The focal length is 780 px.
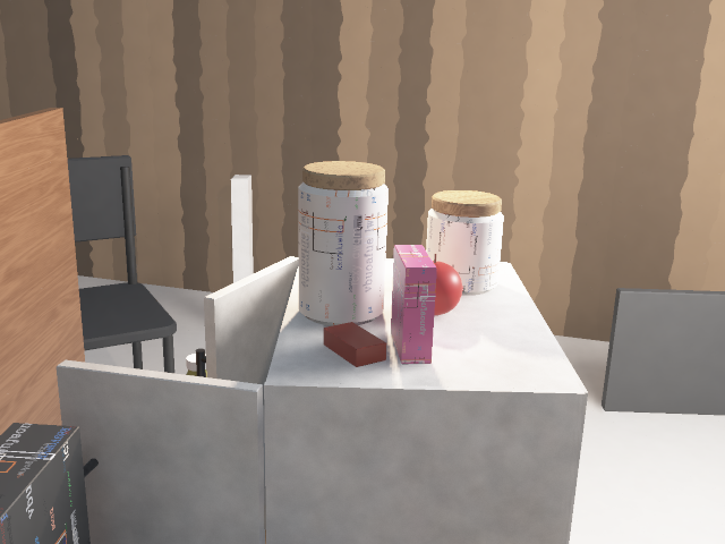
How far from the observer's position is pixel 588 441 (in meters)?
2.455

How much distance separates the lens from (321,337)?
2.466ft

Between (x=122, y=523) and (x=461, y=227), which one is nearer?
(x=122, y=523)

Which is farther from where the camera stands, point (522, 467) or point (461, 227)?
point (461, 227)

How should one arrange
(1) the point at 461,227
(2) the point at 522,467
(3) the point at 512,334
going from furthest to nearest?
1. (1) the point at 461,227
2. (3) the point at 512,334
3. (2) the point at 522,467

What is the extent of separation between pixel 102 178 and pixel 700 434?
6.656 feet

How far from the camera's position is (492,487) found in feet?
2.219

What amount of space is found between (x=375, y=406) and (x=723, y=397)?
2.330 m

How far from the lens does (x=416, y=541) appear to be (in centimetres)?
69.3

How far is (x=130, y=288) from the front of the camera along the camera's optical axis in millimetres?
2339

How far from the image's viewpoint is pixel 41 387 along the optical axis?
51.81 inches

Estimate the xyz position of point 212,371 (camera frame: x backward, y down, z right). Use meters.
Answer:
(-0.875, 0.111, -0.169)

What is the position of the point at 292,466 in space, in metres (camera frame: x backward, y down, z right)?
(-0.671, 0.168, -0.060)

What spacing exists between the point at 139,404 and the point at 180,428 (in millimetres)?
41

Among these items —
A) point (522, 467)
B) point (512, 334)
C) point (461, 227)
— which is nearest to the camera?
point (522, 467)

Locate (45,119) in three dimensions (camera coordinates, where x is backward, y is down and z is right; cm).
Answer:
(-129.9, -25.5, -52.9)

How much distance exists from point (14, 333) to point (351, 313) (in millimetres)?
692

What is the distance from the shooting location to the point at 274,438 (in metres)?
0.663

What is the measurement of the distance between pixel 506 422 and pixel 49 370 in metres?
0.958

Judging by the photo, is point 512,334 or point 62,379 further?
point 512,334

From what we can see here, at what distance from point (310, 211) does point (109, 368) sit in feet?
0.768

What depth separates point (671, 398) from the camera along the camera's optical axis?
8.624 ft

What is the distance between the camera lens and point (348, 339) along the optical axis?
702 mm
